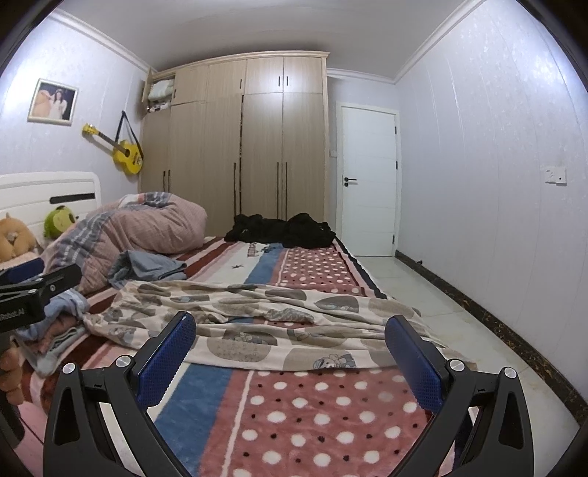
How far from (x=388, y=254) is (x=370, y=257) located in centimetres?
29.3

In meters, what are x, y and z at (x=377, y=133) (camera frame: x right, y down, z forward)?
(1.141, -1.502, 2.483)

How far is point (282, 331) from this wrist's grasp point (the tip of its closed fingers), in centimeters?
31.5

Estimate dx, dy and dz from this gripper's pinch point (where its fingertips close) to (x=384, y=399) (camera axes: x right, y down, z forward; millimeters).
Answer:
(132, 172, 116)

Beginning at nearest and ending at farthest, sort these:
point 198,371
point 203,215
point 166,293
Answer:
1. point 198,371
2. point 166,293
3. point 203,215

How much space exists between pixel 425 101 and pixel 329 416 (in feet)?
8.860

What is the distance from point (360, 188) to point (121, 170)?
2819 mm

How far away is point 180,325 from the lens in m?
0.097

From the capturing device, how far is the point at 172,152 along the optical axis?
205.7cm

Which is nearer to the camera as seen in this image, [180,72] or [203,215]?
[203,215]

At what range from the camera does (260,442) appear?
19.8cm

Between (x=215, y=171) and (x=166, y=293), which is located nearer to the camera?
(x=166, y=293)

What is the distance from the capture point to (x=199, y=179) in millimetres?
2126

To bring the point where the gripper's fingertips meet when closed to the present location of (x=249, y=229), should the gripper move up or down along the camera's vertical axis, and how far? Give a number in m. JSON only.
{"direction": "up", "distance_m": 0.160}

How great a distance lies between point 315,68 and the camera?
182.0 cm

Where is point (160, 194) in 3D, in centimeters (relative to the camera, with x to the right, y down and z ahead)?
(-70.7, -31.0, 108.2)

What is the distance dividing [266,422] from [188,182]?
2350 mm

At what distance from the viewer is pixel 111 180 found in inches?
66.64

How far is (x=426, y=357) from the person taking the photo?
0.071 meters

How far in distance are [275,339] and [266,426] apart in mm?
191

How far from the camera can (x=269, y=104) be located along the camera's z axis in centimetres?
193.6

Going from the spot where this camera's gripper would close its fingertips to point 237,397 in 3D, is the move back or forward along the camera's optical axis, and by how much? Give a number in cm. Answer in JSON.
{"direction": "forward", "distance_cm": 14.0}

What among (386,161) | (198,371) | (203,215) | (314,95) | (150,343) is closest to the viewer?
(150,343)

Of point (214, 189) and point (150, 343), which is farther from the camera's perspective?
point (214, 189)

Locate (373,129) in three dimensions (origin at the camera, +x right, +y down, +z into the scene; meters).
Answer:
(1.087, -1.551, 2.473)

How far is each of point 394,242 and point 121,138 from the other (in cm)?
354.8

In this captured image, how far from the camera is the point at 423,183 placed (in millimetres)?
2070
